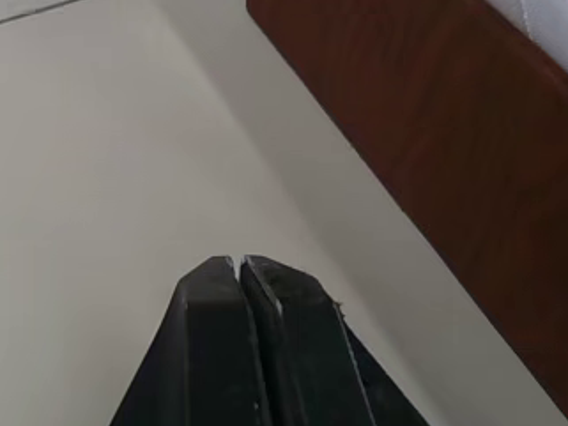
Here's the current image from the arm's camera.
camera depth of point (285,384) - 7 centimeters.
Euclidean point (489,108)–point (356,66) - 4 centimeters.
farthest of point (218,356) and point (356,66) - Point (356,66).
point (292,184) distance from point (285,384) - 10 centimeters.
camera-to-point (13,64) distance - 17 centimeters.
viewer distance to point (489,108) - 13 centimeters.
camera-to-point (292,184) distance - 16 centimeters.
